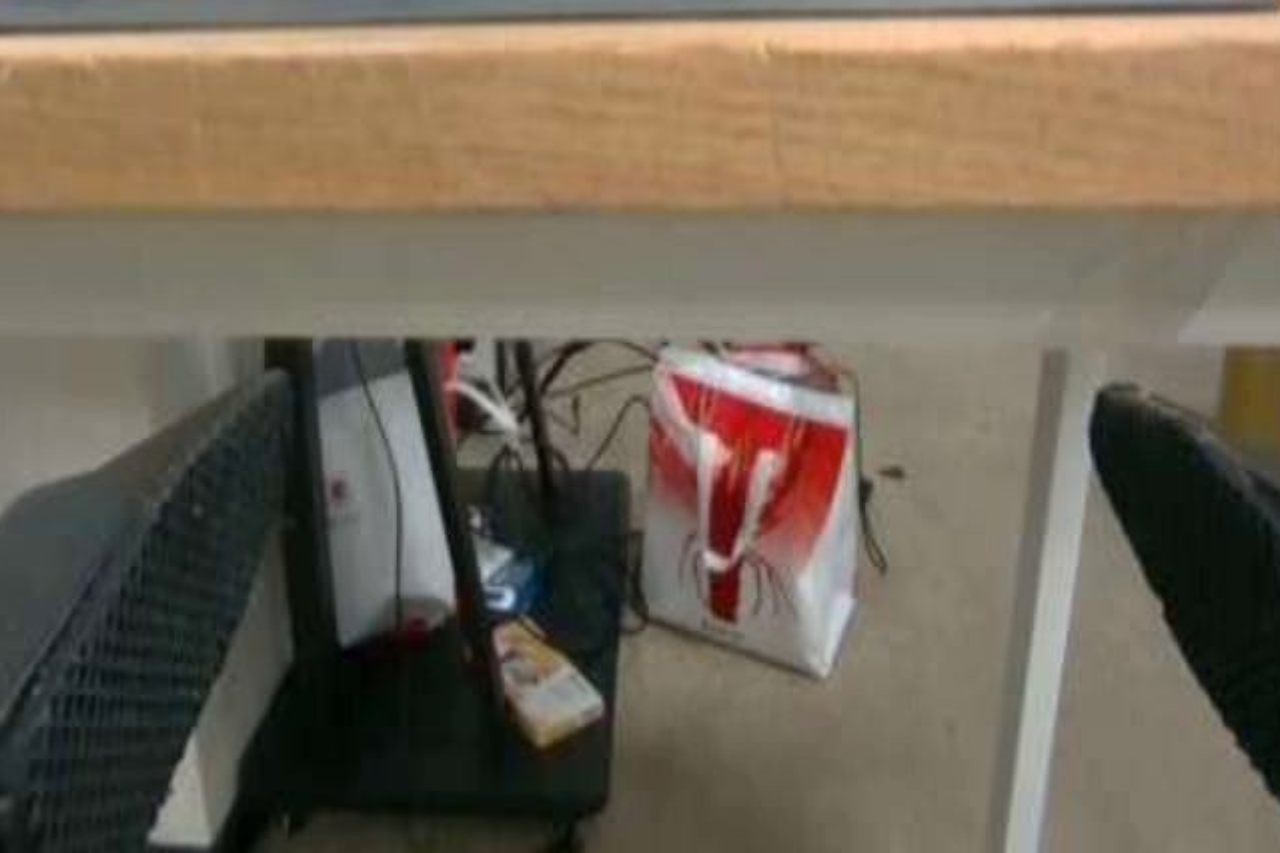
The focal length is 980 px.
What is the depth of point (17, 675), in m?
0.069
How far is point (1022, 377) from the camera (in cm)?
228.4
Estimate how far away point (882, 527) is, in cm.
172.8
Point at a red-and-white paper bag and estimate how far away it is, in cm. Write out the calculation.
Pixel: (750, 529)
Endpoints: (641, 508), (862, 514)
Apparent size = sqrt((862 - 641)**2 + (514 - 508)**2) = 221 px
True size ~ 31.7 cm
Distance from the camera = focal length * true size / apparent size = 980 * 31.7 / 221 = 140.6 cm
